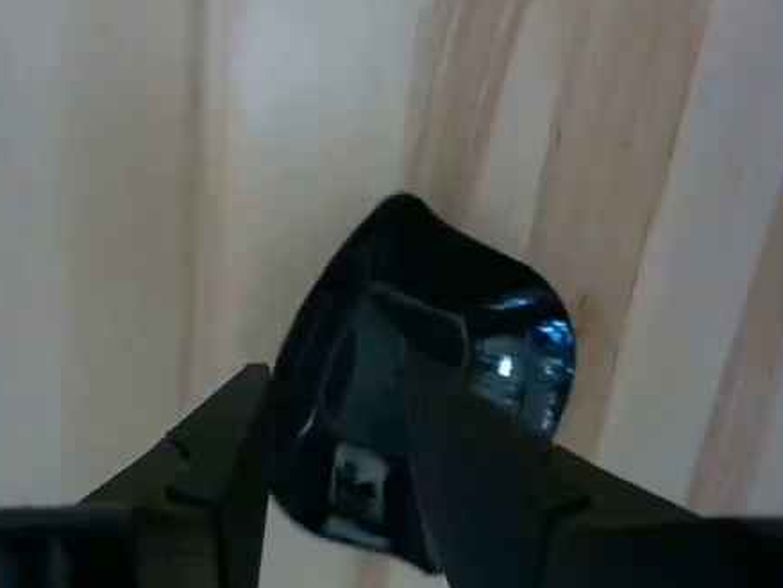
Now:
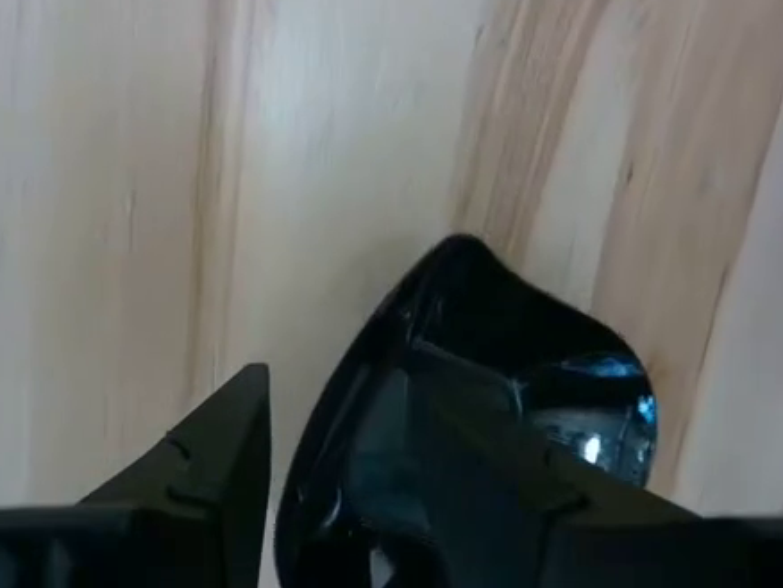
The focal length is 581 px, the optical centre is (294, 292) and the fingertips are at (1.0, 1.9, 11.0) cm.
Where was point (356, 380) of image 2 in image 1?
[323, 307]
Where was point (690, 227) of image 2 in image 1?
[615, 181]
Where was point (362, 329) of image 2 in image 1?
[325, 278]
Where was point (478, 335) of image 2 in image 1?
[422, 277]
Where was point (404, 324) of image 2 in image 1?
[362, 267]
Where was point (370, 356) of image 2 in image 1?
[335, 286]
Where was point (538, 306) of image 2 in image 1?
[477, 254]
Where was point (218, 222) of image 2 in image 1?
[208, 200]
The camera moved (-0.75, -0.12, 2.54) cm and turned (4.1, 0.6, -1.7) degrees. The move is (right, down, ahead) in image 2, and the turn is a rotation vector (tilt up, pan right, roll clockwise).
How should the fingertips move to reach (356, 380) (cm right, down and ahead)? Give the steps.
Match in image 1: (323, 307)
Lens distortion: small
Corrected for the turn = (323, 307) rotated by (-4.1, -0.6, 1.7) degrees = (316, 349)
Parallax in x = 316 - 356 = -40 px
Pixels from centre = 316 - 294 = 22 px
Depth = (focal length * move right - pixels from centre * move ahead) / parallax = (581 * (-0.75) - 22 * 2.54) / (-40) = (-435.75 - 55.88) / (-40) = -491.63 / (-40) = 12.3 cm
Right of the camera = (x - centre x) * depth / focal length = (356 - 294) * 12.3 / 581 = 1.3 cm
Down from the camera = (y - centre y) * depth / focal length = (380 - 292) * 12.3 / 581 = 1.9 cm
Offset = (right, down, depth) - fingertips = (1.3, 1.9, 12.3) - (1.0, 1.9, 11.0) = (0.3, 0.0, 1.3) cm
Between the fingers? maybe
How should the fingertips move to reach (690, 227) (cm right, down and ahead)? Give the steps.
Match in image 1: (615, 181)
Lens distortion: small
Corrected for the turn = (615, 181) rotated by (-4.1, -0.6, 1.7) degrees = (606, 233)
Parallax in x = 606 - 690 = -84 px
Pixels from centre = 606 - 294 = 312 px
Depth = (focal length * move right - pixels from centre * move ahead) / parallax = (581 * (-0.75) - 312 * 2.54) / (-84) = (-435.75 - 792.48) / (-84) = -1228.23 / (-84) = 14.6 cm
Right of the camera: about 10.1 cm
Down from the camera: about -1.7 cm
Offset = (right, down, depth) - fingertips = (10.1, -1.7, 14.6) - (1.0, 1.9, 11.0) = (9.1, -3.6, 3.6) cm
Between the fingers? no
